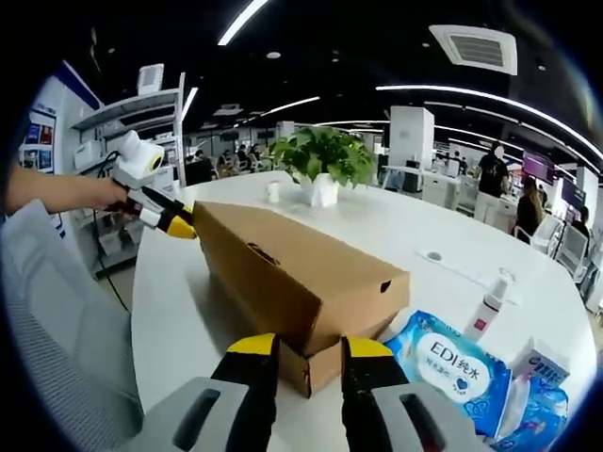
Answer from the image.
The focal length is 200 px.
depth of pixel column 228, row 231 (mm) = 181
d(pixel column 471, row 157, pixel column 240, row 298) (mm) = 6641
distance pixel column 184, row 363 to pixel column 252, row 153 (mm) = 6409
